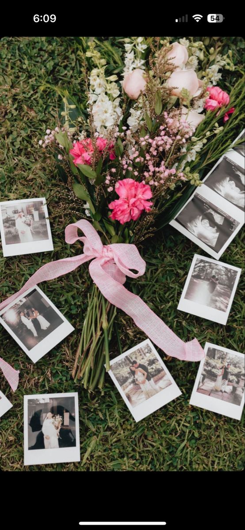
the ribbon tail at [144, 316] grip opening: 3 centimeters
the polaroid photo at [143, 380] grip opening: 8 centimeters
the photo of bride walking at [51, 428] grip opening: 9 centimeters
